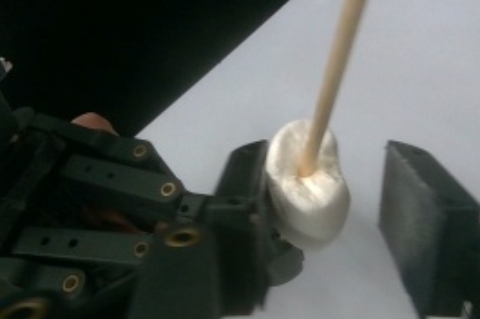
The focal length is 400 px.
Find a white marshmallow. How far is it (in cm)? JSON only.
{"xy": [310, 198], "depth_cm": 8.8}
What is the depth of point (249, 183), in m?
0.083
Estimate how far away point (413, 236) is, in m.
0.086
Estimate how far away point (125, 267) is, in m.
0.110
